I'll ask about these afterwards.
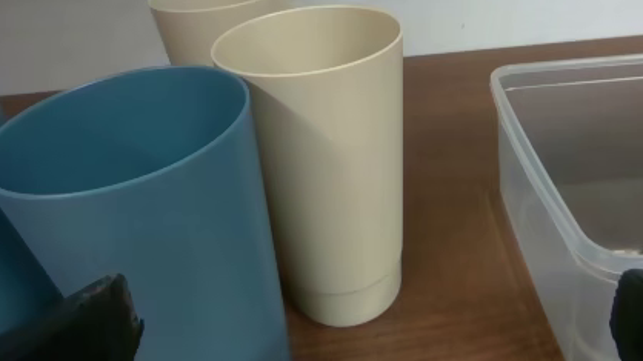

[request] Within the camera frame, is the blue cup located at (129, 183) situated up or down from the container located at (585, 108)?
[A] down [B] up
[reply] A
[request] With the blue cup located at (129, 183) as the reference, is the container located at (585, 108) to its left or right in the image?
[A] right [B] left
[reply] A
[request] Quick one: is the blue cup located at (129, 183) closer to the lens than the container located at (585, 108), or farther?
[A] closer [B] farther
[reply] A
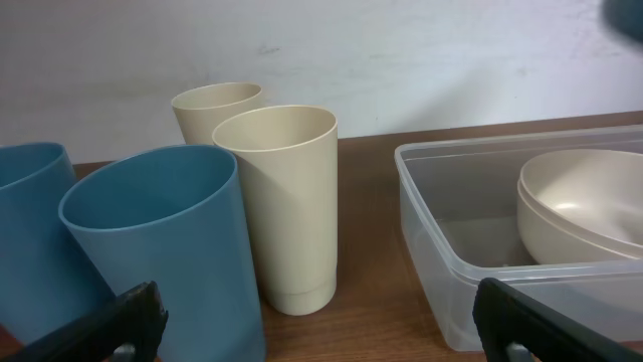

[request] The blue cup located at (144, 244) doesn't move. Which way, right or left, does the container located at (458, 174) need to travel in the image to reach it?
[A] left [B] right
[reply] A
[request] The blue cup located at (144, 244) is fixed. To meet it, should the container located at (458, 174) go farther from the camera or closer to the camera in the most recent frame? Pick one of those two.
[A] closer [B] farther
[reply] A
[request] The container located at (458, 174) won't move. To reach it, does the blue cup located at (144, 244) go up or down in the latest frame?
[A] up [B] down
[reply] A
